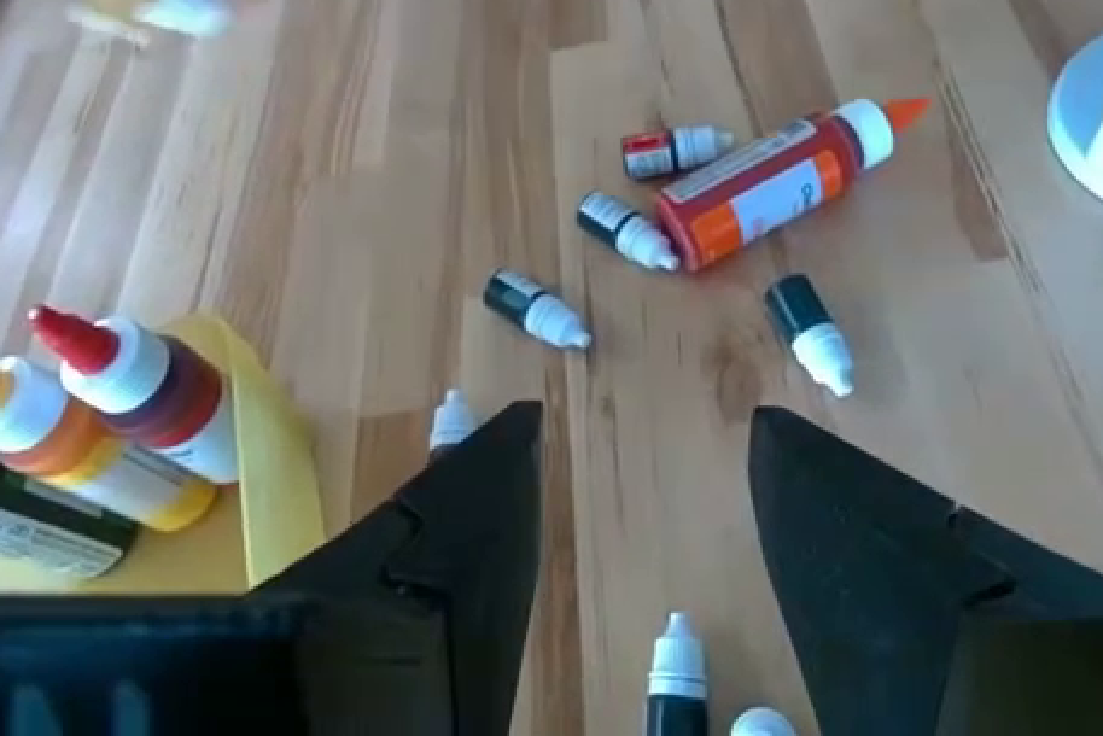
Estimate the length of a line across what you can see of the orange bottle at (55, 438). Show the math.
Actual size ≈ 2.8 cm
Endpoints: (32, 474), (81, 402)
Size in the image = √((81 − 32)² + (474 − 402)²) = 87 px
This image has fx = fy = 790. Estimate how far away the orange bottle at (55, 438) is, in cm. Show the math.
Depth = focal length × actual size ÷ size in the image = 790 × 2.8 ÷ 87 = 25.4 cm
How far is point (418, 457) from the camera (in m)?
0.310
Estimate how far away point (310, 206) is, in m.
0.392
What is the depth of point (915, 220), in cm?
31.6
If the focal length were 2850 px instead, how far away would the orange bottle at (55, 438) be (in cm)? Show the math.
Depth = focal length × actual size ÷ size in the image = 2850 × 2.8 ÷ 87 = 91.7 cm
